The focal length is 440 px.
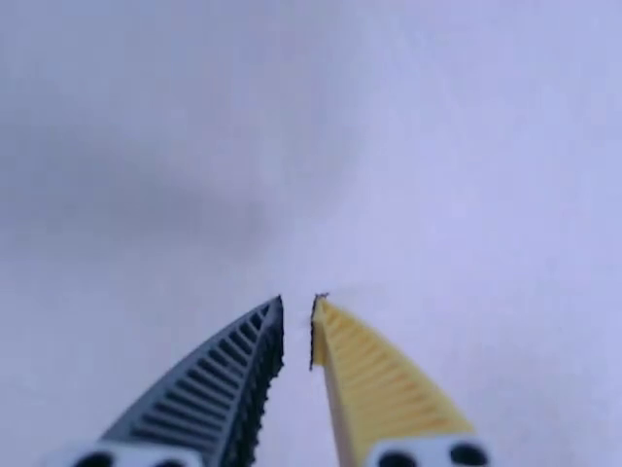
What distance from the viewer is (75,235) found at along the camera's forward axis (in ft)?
0.548

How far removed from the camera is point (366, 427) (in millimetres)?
84

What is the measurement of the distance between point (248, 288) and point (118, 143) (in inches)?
2.80

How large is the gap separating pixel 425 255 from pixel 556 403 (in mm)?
89

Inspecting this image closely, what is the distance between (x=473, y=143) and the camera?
0.156 m

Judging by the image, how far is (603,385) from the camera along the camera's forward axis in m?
0.183

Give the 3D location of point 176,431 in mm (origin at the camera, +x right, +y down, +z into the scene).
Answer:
(-25, 36, 82)

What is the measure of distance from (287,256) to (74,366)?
4.01 inches

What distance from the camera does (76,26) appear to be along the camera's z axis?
0.146 m

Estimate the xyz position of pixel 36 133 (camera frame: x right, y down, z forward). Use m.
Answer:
(-0.098, -0.036, 0.156)

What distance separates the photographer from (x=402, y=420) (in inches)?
3.36

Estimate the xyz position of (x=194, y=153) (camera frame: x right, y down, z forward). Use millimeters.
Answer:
(-42, -29, 158)

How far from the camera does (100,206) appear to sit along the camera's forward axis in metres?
0.164

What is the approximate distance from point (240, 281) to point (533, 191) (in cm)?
11.5

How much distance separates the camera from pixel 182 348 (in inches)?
7.09

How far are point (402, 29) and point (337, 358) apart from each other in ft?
0.357

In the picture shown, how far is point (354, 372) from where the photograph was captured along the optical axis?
0.326 feet

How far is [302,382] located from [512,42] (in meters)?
0.148
